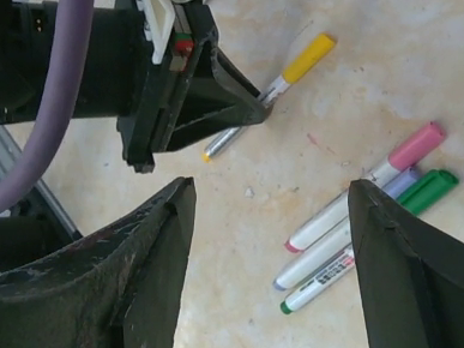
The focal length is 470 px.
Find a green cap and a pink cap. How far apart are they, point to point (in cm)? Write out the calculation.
Green cap: pixel (438, 183), depth ≈ 23.7 cm
Pink cap: pixel (431, 137), depth ≈ 24.4 cm
Gap in the image plane ≈ 2.3 cm
Depth gap = 24.4 - 23.7 = 0.7 cm
Total distance = √(gap in the image plane² + depth gap²) = √(2.3² + 0.7²) = 2.4 cm
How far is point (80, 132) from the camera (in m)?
0.523
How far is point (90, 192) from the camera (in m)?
0.497
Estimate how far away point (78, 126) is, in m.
0.527
